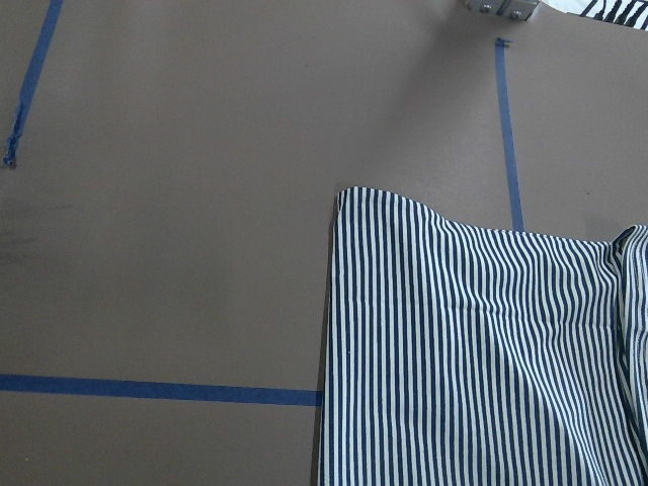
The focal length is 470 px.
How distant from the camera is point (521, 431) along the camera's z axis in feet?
1.087

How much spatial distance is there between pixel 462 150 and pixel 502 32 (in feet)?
0.500

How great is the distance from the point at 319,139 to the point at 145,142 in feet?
0.449

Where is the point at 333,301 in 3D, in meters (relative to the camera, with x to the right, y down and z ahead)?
(0.007, 0.041, 0.345)

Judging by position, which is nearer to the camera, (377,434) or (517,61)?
(377,434)

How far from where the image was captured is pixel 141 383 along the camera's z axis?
30.4 cm

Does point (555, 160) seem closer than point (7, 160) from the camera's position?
No

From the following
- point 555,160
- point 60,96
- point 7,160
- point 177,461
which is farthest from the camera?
point 555,160

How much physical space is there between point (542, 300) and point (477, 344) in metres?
0.071

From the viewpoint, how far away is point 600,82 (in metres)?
0.471

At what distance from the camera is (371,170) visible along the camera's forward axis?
1.279 feet

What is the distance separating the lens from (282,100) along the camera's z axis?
39.7cm

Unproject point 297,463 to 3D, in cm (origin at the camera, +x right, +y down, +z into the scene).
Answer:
(-1.8, 14.1, 30.4)

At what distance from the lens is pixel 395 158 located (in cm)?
39.8

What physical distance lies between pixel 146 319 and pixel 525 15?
0.457m

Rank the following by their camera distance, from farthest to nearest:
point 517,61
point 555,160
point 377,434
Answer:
point 517,61, point 555,160, point 377,434

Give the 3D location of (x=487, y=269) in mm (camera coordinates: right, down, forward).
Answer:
(129, 19, 374)

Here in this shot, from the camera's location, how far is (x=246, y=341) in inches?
12.78

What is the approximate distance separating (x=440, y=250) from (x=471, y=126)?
13.0 cm

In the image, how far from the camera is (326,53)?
16.62 inches

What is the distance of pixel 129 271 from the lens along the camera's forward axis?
0.326 m

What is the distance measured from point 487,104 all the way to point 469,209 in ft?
0.365

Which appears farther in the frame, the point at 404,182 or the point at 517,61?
the point at 517,61
